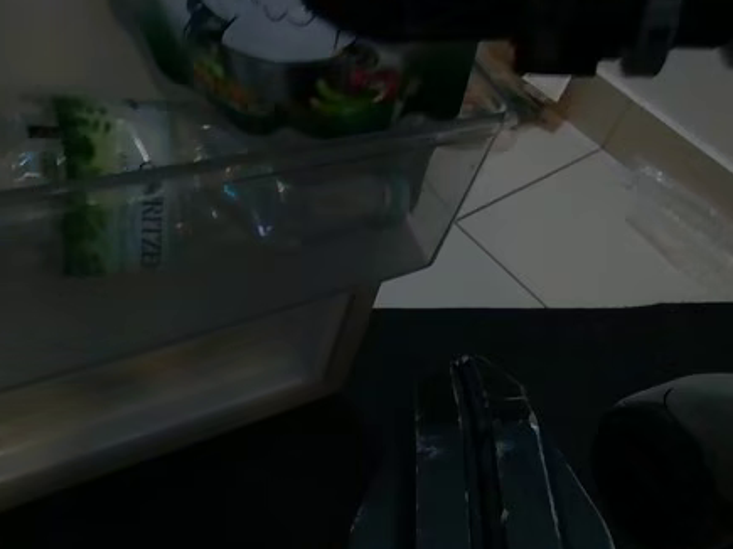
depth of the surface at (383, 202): 36cm.
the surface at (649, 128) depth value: 106cm.
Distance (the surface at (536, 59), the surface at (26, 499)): 50cm.
